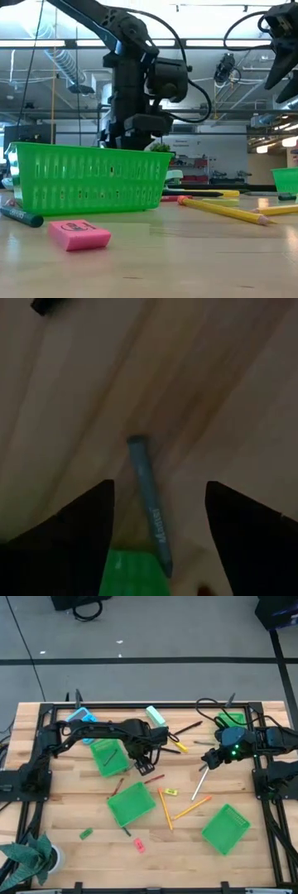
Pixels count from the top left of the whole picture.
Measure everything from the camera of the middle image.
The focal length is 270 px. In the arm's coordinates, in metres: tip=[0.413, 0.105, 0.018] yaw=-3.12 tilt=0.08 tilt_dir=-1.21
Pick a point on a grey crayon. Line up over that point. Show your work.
Grey crayon: pixel (149, 502)
Where the gripper would land: (162, 472)
Gap right in the picture ≈ -0.006 m
Gap up in the picture ≈ -0.016 m
Picture right, in the arm's axes = (cos(yaw), sin(yaw)) = (cos(-3.12), sin(-3.12)) = (-1.000, -0.022)
Picture up, in the arm's axes = (-sin(yaw), cos(yaw)) = (0.022, -1.000)
Move = gap right × picture right + gap up × picture up = -0.006 × (-1.000, -0.022) + (-0.016) × (0.022, -1.000) = (0.006, 0.016) m
Target = tip + move = (0.413, 0.105) + (0.006, 0.016) = (0.419, 0.121) m
Distance to move = √(0.006² + 0.016²) = 0.017 m
Already lined up (within 0.02 m)? 0.017 < 0.02, so yes
